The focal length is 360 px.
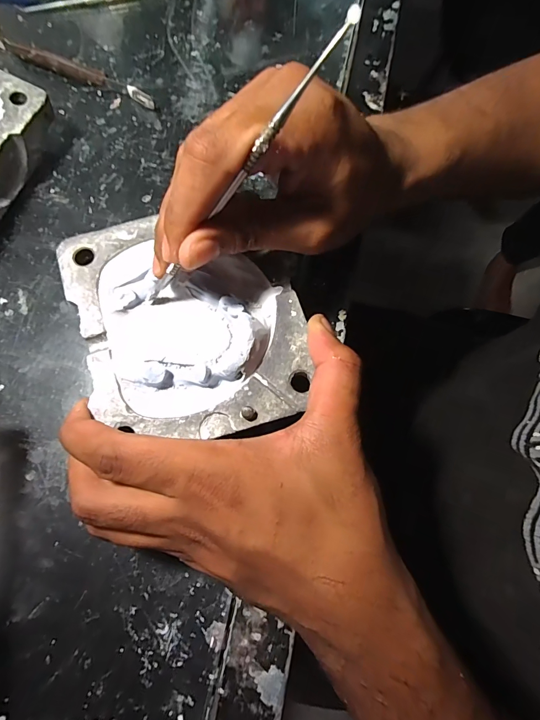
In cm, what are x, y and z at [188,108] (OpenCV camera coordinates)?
(-6.4, -19.5, 28.3)

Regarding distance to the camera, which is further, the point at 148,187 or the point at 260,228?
the point at 148,187

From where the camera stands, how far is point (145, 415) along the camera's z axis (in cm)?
17.2

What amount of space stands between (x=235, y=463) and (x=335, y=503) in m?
0.044

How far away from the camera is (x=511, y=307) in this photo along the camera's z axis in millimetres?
1113

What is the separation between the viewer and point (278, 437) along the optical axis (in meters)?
0.157

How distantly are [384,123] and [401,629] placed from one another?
0.245 m

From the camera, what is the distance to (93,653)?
0.586ft

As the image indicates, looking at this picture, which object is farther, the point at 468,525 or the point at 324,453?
the point at 468,525

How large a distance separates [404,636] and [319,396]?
0.101 m

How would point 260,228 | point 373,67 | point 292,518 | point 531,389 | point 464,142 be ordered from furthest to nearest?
point 373,67, point 531,389, point 464,142, point 260,228, point 292,518

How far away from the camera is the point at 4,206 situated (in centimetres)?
24.4

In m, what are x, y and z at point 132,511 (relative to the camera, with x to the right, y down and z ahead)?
(-0.057, 0.062, 0.147)

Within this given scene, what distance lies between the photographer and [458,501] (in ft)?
0.879

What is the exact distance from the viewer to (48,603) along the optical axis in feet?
0.602

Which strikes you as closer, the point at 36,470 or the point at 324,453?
the point at 324,453

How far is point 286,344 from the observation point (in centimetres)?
18.2

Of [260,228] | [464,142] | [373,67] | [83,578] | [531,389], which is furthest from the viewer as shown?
[373,67]

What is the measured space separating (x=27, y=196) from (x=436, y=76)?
120.4 cm

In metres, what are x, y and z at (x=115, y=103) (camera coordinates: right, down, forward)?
(-0.123, -0.203, 0.286)

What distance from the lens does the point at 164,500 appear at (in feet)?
0.477

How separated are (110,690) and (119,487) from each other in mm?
111

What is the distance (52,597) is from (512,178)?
372 millimetres
